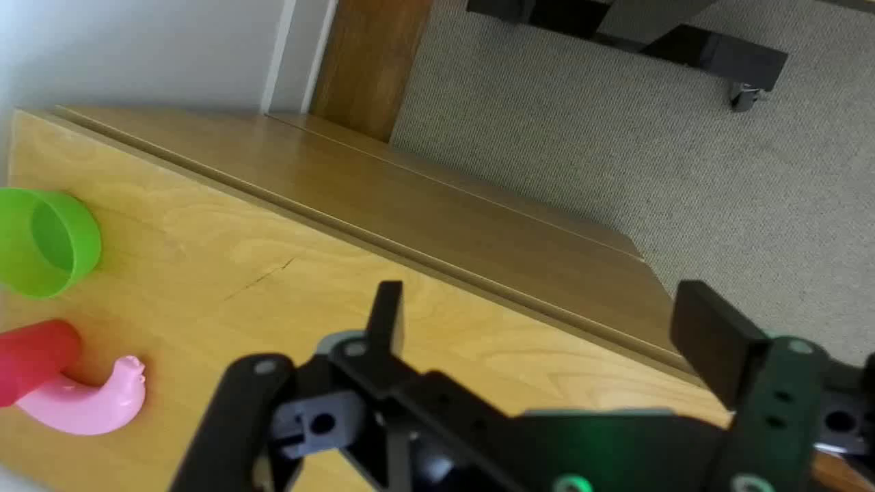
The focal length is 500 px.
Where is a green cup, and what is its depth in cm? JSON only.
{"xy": [50, 233], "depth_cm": 57.1}
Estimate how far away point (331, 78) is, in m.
1.24
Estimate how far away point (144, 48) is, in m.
0.69
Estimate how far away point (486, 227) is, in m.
0.73
